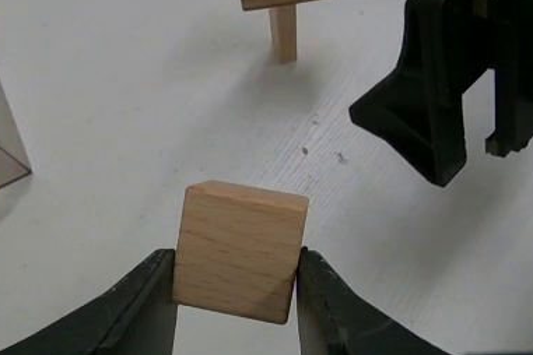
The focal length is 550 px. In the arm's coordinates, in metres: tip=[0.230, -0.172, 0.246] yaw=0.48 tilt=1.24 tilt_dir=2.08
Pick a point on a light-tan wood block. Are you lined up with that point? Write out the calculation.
Light-tan wood block: pixel (239, 250)
Where the gripper would land if lowered vertically: (234, 261)
Gap right in the image ≈ 0.004 m
Gap up in the image ≈ -0.002 m
Image right, in the arm's axes = (cos(yaw), sin(yaw)) = (cos(0.48), sin(0.48)) = (0.887, 0.462)
Image up, in the arm's axes = (-sin(yaw), cos(yaw)) = (-0.462, 0.887)
Move = gap right × image right + gap up × image up = 0.004 × (0.887, 0.462) + (-0.002) × (-0.462, 0.887) = (0.004, 0.000) m
Goal = tip + move = (0.230, -0.172) + (0.004, 0.000) = (0.234, -0.172) m
Distance to move = √(0.004² + 0.000²) = 0.004 m
Lined up (within 0.02 m)? 0.004 < 0.02, so yes
